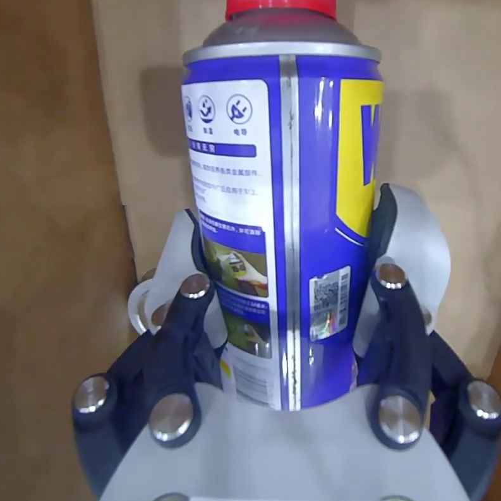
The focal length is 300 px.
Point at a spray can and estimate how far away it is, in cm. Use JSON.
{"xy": [282, 93], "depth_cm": 7.1}
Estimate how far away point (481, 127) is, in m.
0.133
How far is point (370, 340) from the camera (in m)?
0.086
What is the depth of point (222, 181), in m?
0.085
